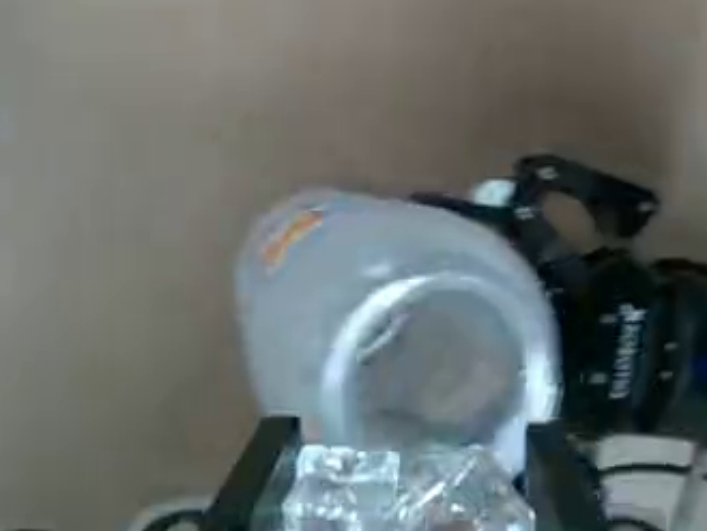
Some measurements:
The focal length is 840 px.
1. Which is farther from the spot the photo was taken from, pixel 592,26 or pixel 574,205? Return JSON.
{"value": "pixel 592,26"}
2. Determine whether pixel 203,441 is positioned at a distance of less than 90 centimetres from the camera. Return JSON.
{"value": true}
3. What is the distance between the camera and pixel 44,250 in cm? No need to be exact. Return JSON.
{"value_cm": 42}
